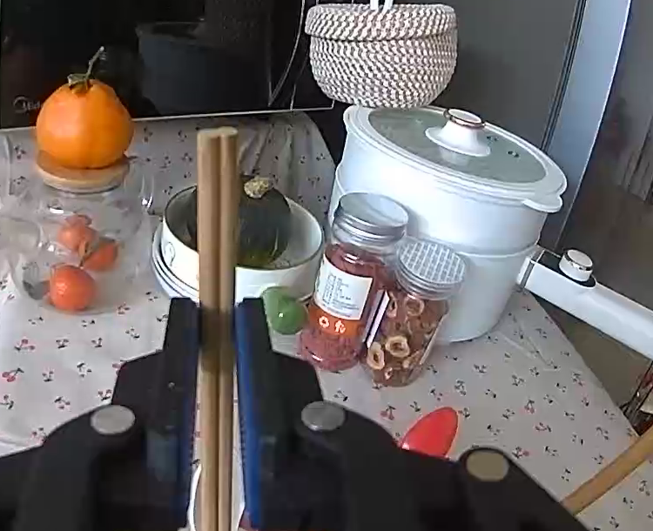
- Along the viewing direction, how far away is pixel (x=346, y=70)?
- 20.0 in
- Where along the depth axis is pixel (x=603, y=517), counting from the camera?
- 14.5 in
- How much further away from here is pixel (x=641, y=246) than the cherry-print tablecloth located at (x=501, y=416)?
- 51.1 in
- Depth of pixel (x=5, y=366) from the viewer?
- 13.8 in
